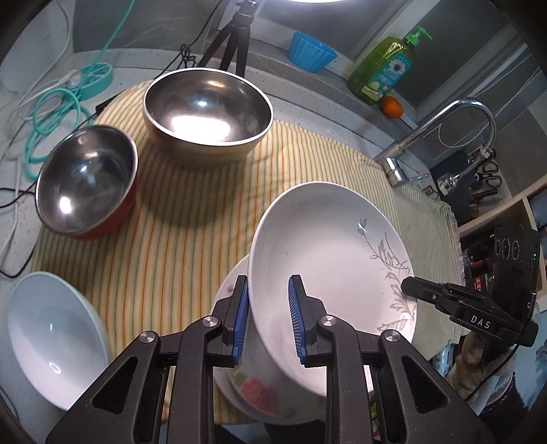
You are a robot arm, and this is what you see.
Query: Which lies at a shorter distance from the camera: the orange near (391, 107) or the green soap bottle near (386, 68)?
Result: the green soap bottle
Query: What's farther from the viewpoint: the faucet near (424, 126) or the striped cloth near (178, 222)?
Result: the faucet
Query: Camera distance of the floral plate near (253, 386)?
Result: approximately 0.134 m
Query: Would you say the spot at pixel (245, 56) is behind the blue cup near (311, 51), depth-wise, from the camera's view?
Result: no
Query: Find which of the spot at pixel (252, 121) and the spot at pixel (412, 74) lies farther from the camera.
Result: the spot at pixel (412, 74)
